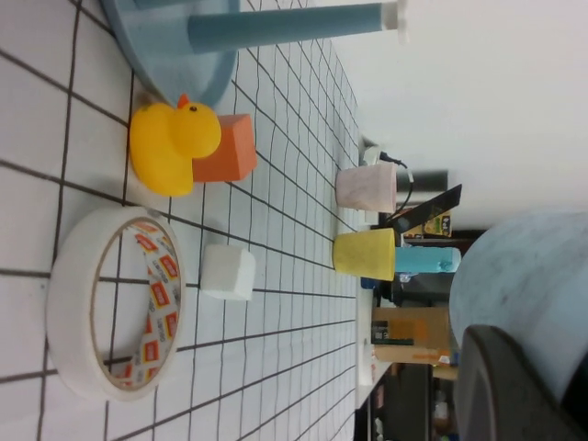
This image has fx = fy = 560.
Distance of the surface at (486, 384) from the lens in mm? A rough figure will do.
approximately 85 mm
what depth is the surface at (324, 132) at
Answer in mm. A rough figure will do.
approximately 784 mm
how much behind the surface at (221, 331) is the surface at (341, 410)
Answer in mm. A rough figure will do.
approximately 450 mm
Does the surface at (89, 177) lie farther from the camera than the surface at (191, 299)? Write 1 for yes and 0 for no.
0
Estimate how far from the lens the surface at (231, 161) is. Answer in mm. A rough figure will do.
approximately 355 mm
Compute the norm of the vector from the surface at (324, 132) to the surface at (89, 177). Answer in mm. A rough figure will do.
approximately 547 mm
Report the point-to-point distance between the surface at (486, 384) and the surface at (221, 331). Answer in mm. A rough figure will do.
approximately 345 mm
